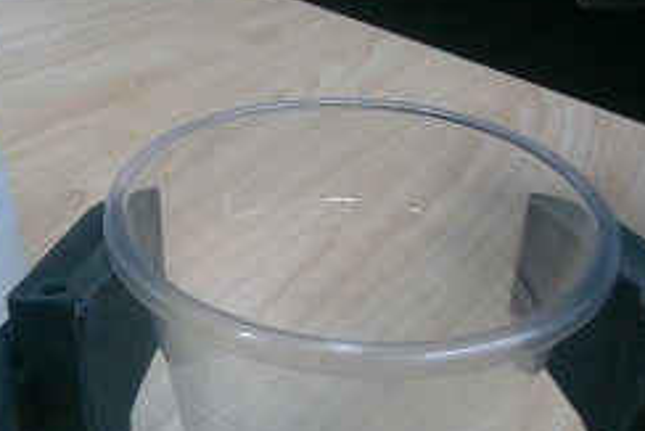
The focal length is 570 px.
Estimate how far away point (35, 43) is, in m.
0.346
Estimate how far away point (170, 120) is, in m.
0.291
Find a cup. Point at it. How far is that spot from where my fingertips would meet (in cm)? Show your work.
Where the fingertips would meet: at (340, 247), depth ≈ 11.2 cm
Cup: at (397, 194), depth ≈ 13.3 cm
Ahead = object depth - fingertip depth = 13.3 - 11.2 = 2.1 cm
Right of the fingertips ≈ 1.5 cm
Down from the fingertips ≈ -1.1 cm
Distance = √(ahead² + right² + down²) = √(2.1² + 1.5² + (-1.1)²) = 2.8 cm
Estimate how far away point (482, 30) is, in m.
1.135
